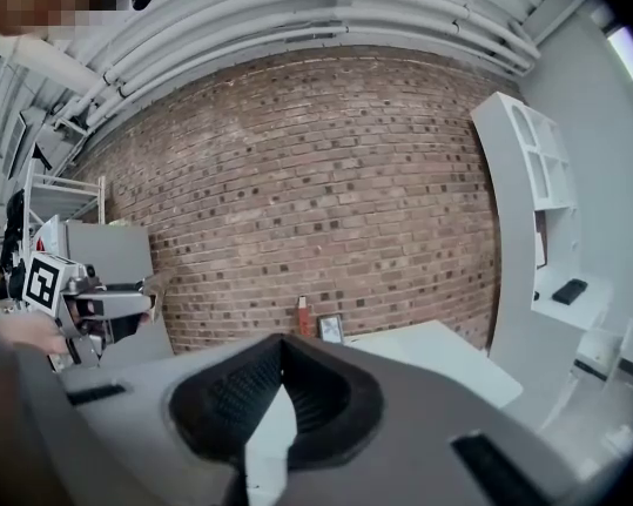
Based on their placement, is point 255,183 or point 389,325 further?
point 389,325

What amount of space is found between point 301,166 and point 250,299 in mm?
738

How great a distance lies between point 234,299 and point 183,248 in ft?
1.37

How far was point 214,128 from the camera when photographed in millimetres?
781

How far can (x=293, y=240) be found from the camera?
85.9 centimetres

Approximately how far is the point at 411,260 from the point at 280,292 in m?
0.70

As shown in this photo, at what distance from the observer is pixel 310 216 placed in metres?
0.85

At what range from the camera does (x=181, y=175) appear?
31.32 inches

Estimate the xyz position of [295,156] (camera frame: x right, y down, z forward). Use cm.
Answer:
(-9.6, -48.4, 82.1)

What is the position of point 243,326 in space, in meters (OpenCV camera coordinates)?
(-0.393, 0.415, 0.889)

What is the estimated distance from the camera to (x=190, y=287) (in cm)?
85.8

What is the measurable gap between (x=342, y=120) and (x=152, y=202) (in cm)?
122.1

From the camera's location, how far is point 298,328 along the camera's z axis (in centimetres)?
89.9

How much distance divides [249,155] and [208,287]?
2.467 feet

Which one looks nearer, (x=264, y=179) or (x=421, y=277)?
(x=264, y=179)

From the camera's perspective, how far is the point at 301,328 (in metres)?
0.72

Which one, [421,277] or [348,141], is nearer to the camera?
[348,141]

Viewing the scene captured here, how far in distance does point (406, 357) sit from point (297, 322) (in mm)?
537

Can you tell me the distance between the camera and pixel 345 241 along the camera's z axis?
0.87m

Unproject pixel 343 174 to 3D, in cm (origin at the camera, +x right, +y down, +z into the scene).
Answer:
(14.0, -38.6, 83.9)

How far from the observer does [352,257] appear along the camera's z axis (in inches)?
34.51
